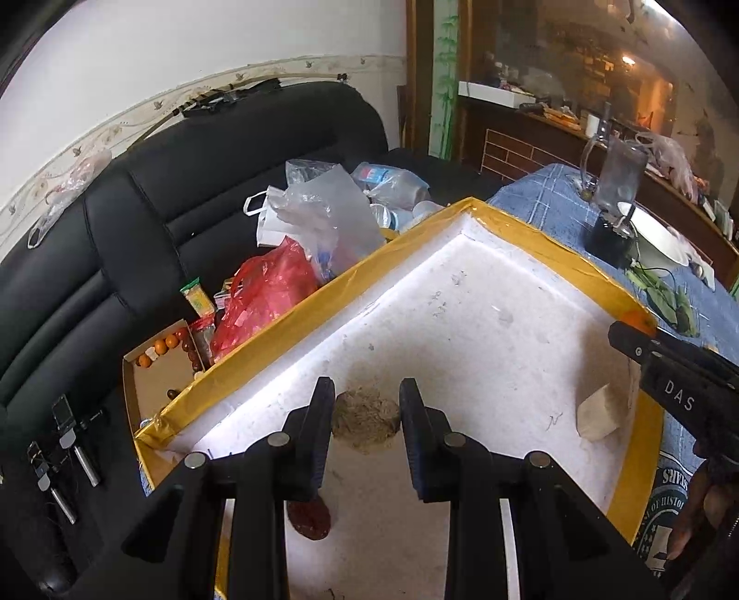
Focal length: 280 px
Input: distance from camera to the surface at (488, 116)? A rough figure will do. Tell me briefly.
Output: 77cm, roughly.
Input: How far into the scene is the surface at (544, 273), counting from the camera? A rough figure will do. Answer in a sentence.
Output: The camera is 23cm from the surface at (544, 273).
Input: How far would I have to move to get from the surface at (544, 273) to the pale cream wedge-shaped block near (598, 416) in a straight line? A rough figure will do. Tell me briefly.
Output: Just about 15cm.
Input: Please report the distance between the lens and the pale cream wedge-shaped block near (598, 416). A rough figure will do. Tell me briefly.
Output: Close to 12cm.
